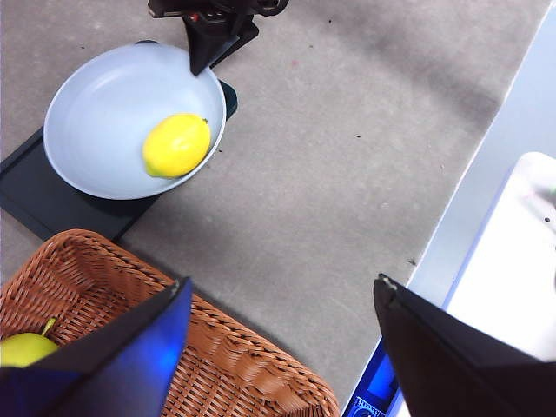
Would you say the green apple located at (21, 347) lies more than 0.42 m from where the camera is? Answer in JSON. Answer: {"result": false}
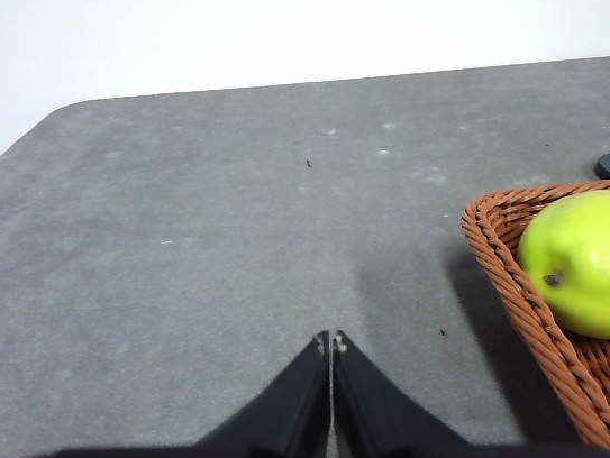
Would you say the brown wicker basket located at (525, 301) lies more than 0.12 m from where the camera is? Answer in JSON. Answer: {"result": true}
